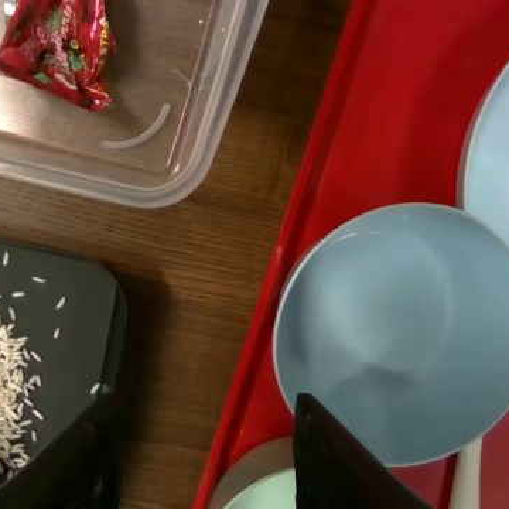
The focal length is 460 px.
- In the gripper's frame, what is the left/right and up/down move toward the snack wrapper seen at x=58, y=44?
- left 6.2 cm, then up 6.8 cm
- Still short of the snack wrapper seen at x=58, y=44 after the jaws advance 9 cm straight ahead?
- yes
